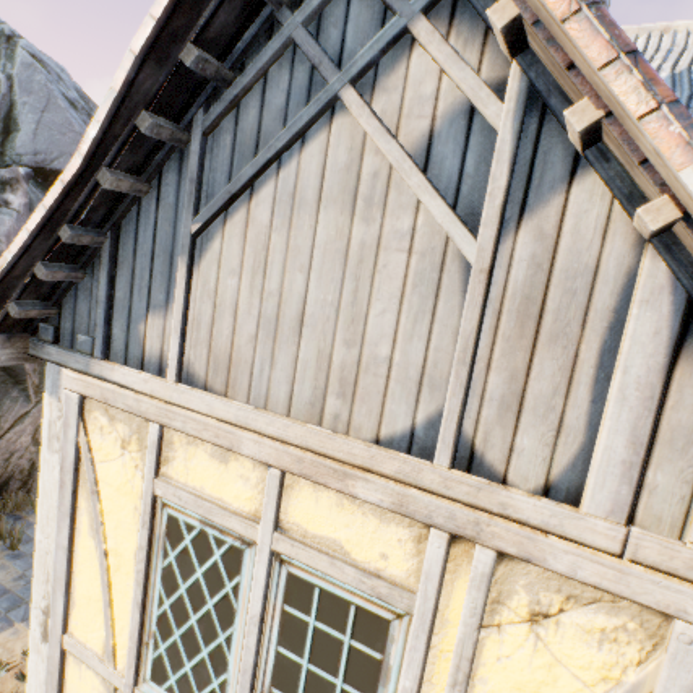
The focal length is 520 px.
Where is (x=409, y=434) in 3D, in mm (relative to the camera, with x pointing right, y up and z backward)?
(277, -400, -2377)

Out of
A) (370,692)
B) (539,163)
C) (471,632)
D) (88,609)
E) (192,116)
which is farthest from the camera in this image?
(88,609)

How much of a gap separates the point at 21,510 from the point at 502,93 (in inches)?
305

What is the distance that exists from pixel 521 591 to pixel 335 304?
4.81ft

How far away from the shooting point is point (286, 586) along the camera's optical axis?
269 centimetres

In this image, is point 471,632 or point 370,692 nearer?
point 471,632

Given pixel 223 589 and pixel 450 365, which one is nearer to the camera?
pixel 450 365

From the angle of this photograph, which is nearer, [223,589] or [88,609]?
[223,589]

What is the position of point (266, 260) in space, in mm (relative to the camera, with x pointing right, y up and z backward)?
(-417, 438, -2650)

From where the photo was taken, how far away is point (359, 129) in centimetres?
240

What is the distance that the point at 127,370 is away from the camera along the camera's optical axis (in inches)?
121

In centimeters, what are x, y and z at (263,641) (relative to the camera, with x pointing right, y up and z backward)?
(-46, -161, -277)

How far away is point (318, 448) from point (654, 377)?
55.5 inches

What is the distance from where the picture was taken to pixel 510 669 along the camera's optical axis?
2.22 meters

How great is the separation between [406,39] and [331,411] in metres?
1.68

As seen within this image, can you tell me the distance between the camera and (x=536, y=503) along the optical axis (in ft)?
6.94

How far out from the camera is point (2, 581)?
541cm

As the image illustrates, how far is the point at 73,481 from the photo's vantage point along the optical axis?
335 cm

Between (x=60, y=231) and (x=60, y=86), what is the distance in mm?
6797

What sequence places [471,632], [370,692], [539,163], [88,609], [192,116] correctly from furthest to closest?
[88,609] > [192,116] > [370,692] > [471,632] > [539,163]

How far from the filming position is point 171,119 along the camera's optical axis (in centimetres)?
273

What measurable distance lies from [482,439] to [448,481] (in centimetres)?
23

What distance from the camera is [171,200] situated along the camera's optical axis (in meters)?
2.90
